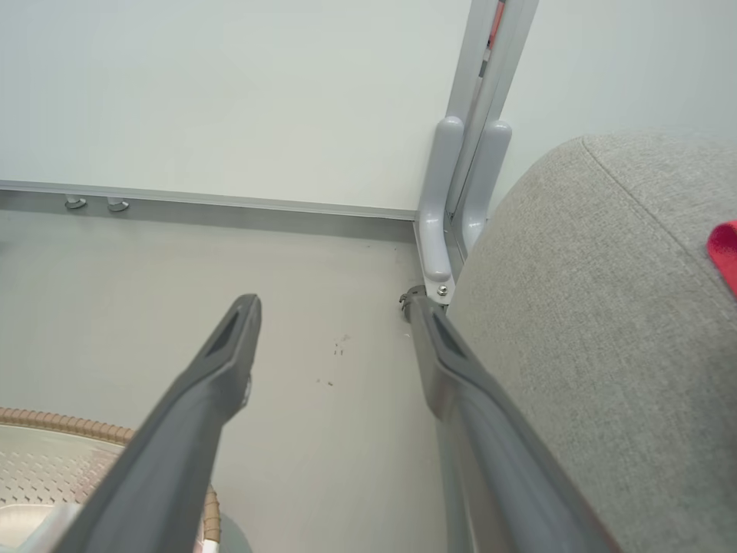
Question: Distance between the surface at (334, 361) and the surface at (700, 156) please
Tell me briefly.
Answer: approx 39.6 centimeters

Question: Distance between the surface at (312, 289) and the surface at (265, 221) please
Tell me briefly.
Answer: approx 20.6 centimeters

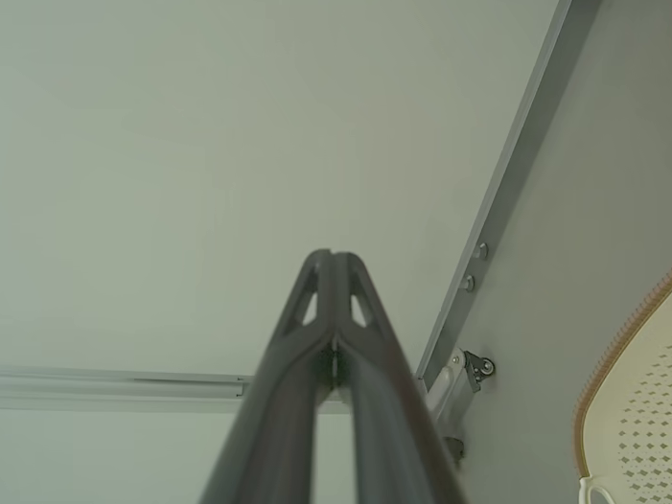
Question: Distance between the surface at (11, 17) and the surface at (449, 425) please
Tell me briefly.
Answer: approx 113.6 centimeters

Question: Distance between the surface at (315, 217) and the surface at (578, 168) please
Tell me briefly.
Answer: approx 43.6 centimeters

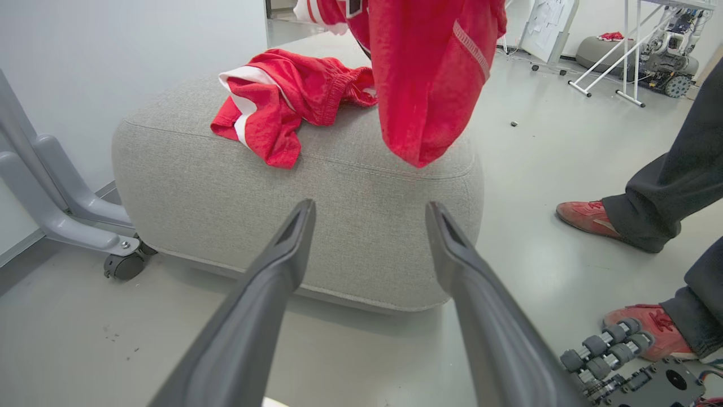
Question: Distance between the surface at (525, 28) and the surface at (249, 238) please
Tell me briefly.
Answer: approx 399.3 centimeters

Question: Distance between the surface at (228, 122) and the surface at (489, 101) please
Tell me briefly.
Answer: approx 170.8 centimeters

